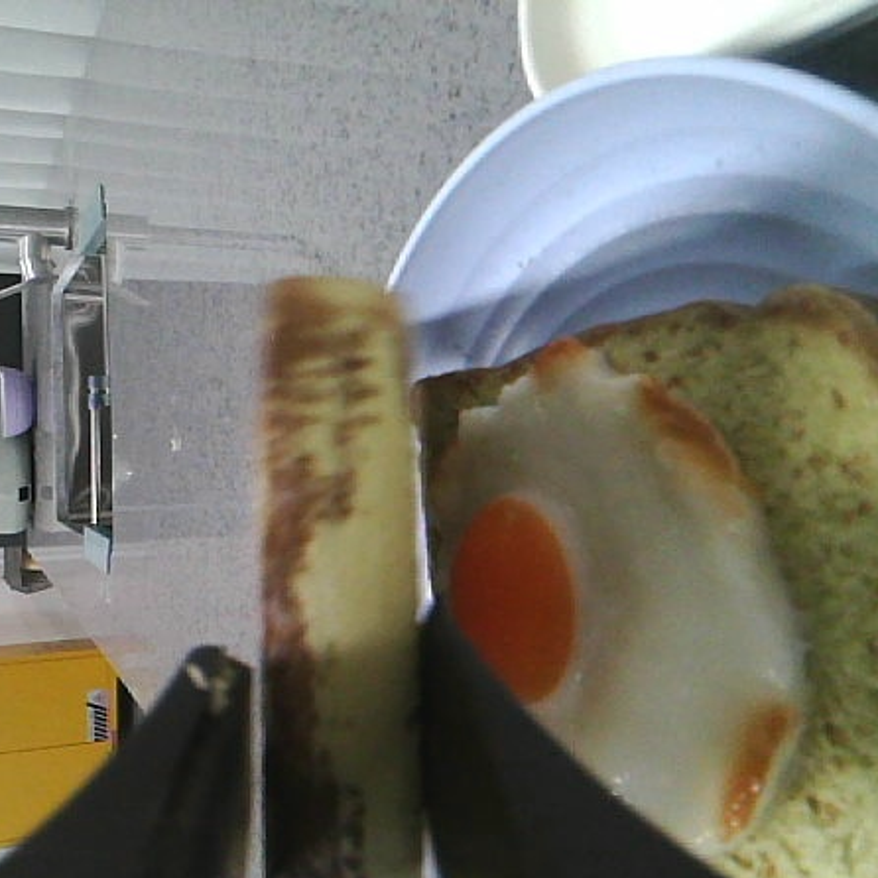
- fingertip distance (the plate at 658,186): 120 millimetres
